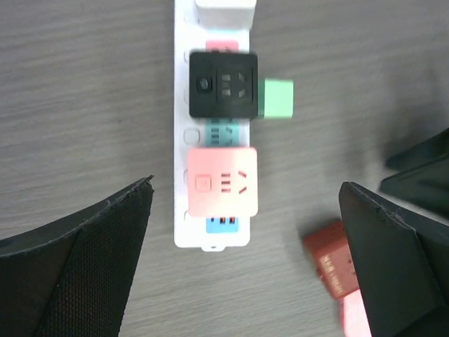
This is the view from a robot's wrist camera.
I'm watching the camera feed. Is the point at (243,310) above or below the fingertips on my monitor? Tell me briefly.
In the shot, the point at (243,310) is below the fingertips.
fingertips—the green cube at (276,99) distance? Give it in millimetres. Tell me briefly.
I'd put it at 198 mm.
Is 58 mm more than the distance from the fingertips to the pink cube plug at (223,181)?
No.
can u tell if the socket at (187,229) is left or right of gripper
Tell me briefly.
That's left.
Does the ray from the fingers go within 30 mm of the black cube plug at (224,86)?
No.
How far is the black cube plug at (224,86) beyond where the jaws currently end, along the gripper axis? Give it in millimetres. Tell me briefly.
About 130 mm along the axis.
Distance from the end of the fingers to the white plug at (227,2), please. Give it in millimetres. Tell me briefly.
Distance is 191 mm.
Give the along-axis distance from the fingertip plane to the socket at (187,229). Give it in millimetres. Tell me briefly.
About 59 mm, forward only.
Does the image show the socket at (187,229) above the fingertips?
No.
